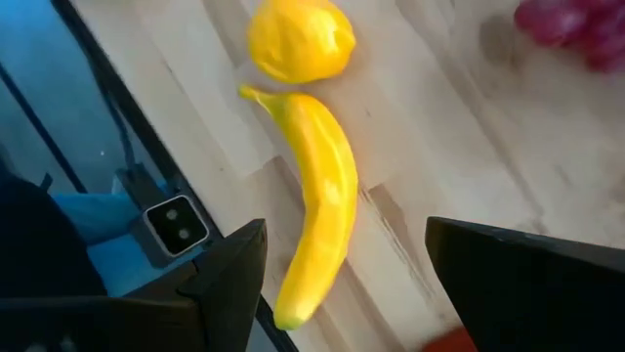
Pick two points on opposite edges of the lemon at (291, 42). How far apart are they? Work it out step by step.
Real size: about 6.2 cm
Opposite edges: (248, 42), (355, 42)
Apparent size = 355 - 248 = 107 px
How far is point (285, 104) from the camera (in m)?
0.202
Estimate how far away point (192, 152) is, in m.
0.268
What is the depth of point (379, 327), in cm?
25.0
